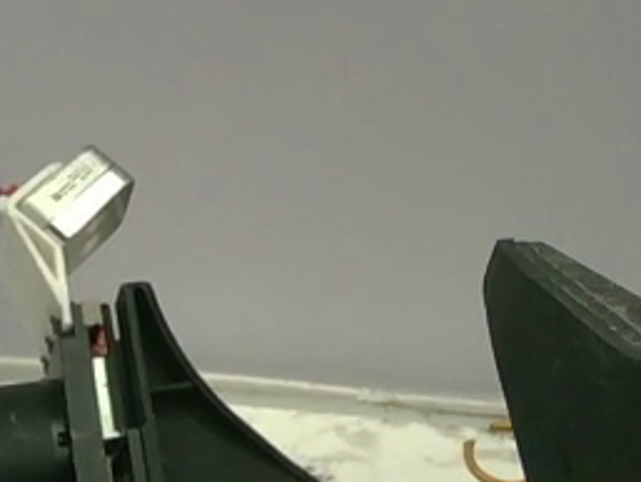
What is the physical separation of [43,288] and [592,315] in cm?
27.0

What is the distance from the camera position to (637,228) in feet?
2.542

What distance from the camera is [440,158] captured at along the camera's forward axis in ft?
2.562

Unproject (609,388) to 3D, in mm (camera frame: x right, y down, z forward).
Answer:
(30, 15, 108)

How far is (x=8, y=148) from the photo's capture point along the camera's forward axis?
890 mm

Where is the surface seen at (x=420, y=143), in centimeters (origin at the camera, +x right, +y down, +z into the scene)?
(7.7, -7.7, 77.8)

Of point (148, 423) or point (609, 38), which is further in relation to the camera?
point (609, 38)

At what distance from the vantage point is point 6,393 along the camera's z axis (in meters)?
0.325

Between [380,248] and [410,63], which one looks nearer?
[410,63]

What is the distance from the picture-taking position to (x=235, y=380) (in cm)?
97.0

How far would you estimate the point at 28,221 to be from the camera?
1.146ft

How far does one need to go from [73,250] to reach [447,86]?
1.451 ft

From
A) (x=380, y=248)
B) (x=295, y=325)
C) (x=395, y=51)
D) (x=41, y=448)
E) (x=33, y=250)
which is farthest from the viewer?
(x=295, y=325)

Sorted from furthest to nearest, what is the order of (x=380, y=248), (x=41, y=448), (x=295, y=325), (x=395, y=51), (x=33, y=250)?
1. (x=295, y=325)
2. (x=380, y=248)
3. (x=395, y=51)
4. (x=33, y=250)
5. (x=41, y=448)

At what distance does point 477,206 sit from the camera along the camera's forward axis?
31.42 inches

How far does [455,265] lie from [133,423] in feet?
1.792

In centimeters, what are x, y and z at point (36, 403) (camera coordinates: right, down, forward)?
(-9.3, 5.3, 32.2)

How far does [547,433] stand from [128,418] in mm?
217

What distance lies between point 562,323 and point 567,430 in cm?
1.3

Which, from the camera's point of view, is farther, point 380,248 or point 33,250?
point 380,248

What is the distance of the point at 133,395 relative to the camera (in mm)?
329

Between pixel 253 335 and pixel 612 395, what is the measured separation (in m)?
0.851

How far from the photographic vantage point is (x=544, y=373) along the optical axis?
5.08 inches
